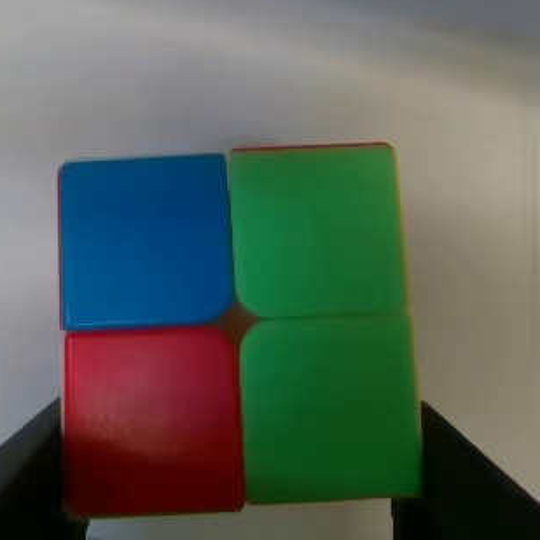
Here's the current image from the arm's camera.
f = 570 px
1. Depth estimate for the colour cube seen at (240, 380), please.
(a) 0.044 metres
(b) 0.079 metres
b
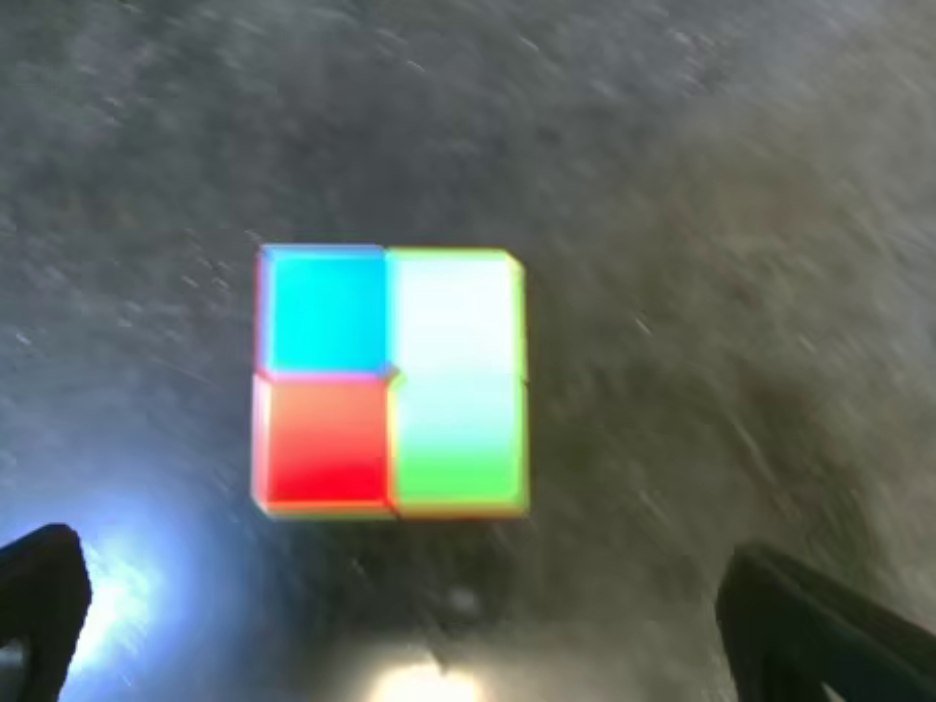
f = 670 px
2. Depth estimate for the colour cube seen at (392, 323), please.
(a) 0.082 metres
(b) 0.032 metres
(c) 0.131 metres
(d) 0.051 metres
c
